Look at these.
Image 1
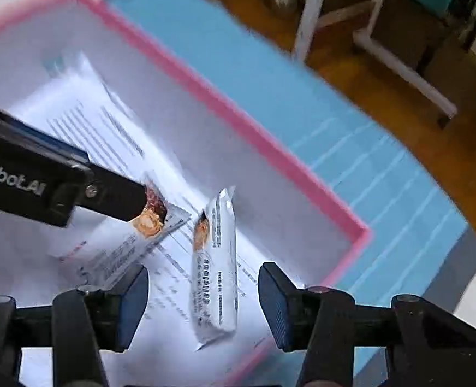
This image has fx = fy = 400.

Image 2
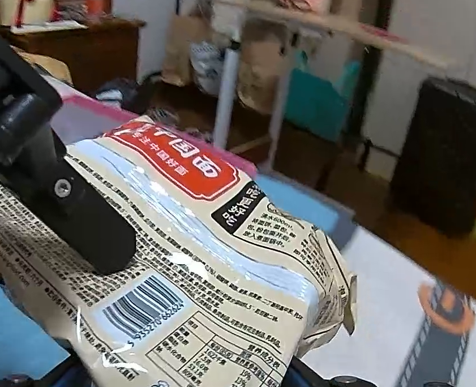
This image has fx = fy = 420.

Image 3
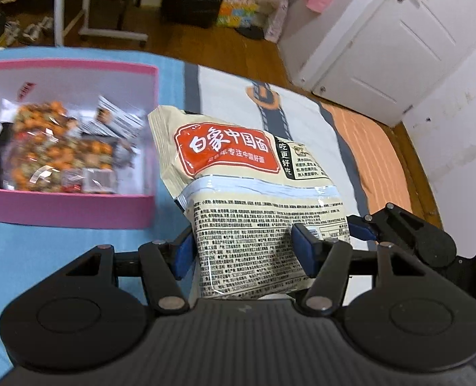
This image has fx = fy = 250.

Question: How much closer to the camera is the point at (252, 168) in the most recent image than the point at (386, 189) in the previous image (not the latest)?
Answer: 153.2cm

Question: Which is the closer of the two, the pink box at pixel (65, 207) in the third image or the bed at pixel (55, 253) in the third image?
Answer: The pink box

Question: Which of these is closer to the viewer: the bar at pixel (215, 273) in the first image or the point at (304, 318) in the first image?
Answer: The point at (304, 318) in the first image

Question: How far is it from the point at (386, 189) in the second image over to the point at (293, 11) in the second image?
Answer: 92.5cm

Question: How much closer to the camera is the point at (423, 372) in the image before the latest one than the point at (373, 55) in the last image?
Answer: 76.6cm

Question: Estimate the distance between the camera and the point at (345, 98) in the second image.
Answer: 156.4cm

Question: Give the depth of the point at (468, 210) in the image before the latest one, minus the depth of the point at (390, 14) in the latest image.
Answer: 52.8cm

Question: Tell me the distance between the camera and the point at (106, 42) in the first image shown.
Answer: 29.0cm

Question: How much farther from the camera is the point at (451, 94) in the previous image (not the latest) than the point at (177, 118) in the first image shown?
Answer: 100.4cm

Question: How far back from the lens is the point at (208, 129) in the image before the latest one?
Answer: 176.2cm

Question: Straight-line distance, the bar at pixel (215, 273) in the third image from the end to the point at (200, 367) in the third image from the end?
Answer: 6.5cm

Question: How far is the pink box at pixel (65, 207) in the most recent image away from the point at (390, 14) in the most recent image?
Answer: 148.3cm

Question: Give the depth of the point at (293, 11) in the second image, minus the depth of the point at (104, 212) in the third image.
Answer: 76.4cm

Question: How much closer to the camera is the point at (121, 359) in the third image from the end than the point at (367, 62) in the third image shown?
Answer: 93.6cm

